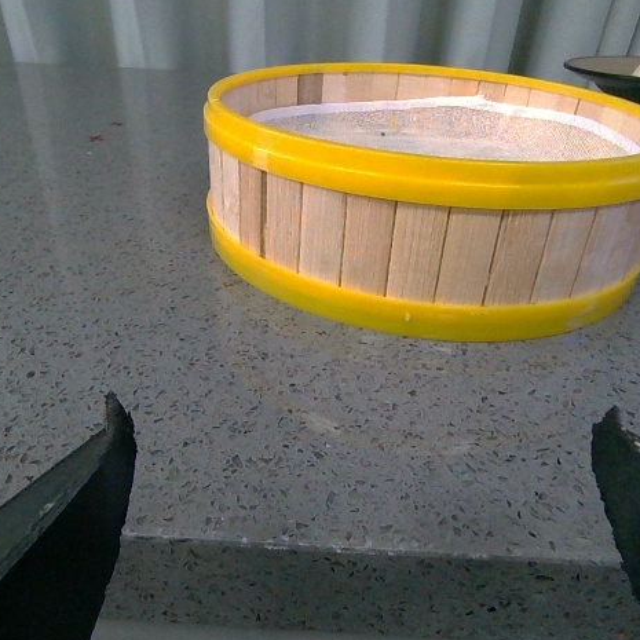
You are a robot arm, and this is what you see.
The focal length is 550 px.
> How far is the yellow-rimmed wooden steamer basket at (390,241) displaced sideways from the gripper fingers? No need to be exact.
20 millimeters right.
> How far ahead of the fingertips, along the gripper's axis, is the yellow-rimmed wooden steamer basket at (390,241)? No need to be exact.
Roughly 106 millimeters.
